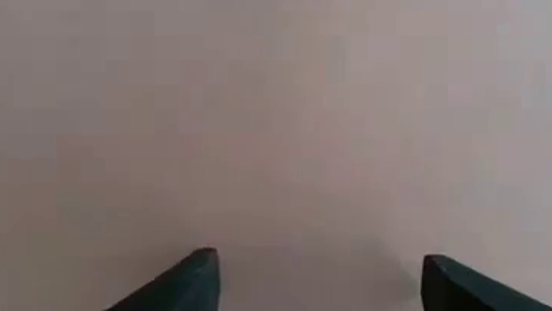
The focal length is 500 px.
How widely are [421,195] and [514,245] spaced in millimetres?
25

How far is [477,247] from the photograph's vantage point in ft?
0.372

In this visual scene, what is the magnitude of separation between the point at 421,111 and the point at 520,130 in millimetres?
25

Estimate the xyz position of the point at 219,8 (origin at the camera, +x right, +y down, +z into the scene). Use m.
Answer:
(-0.014, -0.035, 0.121)

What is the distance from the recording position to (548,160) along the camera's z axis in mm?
120

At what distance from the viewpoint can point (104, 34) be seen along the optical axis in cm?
11.6

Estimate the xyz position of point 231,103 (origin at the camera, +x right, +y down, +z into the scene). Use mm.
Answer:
(-10, -12, 115)

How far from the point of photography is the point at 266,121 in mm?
115

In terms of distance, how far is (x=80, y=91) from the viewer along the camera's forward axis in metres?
0.113

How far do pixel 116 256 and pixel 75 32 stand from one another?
0.052 m

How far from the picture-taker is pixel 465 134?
0.119m

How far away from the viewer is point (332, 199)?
0.113 m

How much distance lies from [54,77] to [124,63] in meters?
0.016

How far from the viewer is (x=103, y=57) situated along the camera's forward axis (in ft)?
0.378

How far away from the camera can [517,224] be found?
11.5 cm

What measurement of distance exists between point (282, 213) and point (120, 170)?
0.037 m

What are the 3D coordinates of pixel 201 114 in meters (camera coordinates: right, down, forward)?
(-0.017, -0.009, 0.114)
